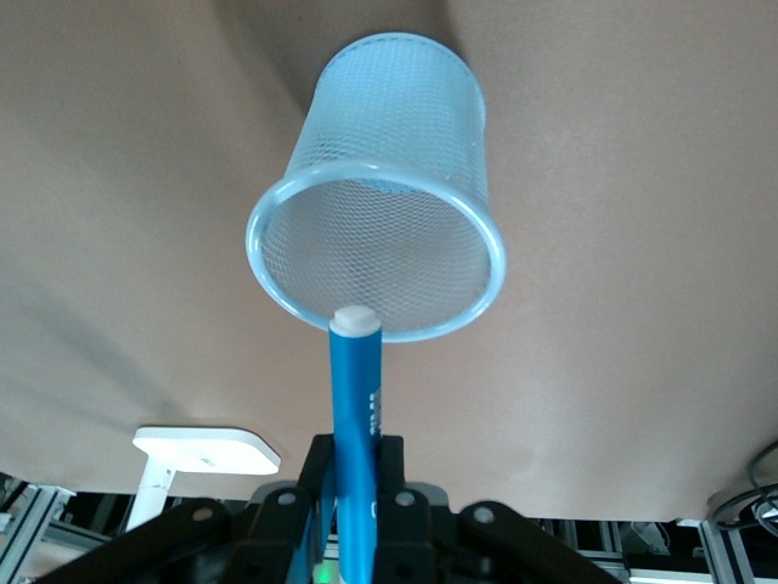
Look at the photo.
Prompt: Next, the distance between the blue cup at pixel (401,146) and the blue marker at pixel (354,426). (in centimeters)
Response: 8.3 centimeters

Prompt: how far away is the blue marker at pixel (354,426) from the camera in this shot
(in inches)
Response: 5.5 inches

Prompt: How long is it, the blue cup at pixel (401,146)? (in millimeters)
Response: 121 millimeters

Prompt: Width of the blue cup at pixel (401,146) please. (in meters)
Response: 0.076 meters

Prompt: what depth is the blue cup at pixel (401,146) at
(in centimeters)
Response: 13.8 centimeters

